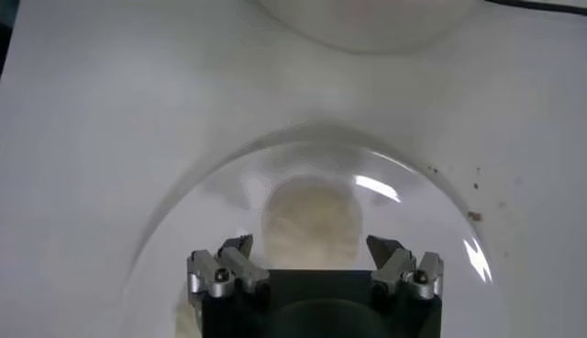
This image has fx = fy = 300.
what depth is the surface at (554,106) at Answer: ~31.7 cm.
Could you estimate how far the surface at (55,288) is from the camera? Answer: ~24.4 cm.
How far does the surface at (55,288) sit from the surface at (69,279)? Answer: ~1.2 cm.
How far off is the surface at (94,144) from whoever took this picture? Answer: ~26.2 cm.
Is the surface at (69,279) less than 50 cm away from where the picture was taken? Answer: Yes.
Can you estimate how far the surface at (541,264) is from the surface at (554,106)? Answer: ~16.6 cm.
quick q: the surface at (541,264) farther from cam than the surface at (156,237)? Answer: Yes.
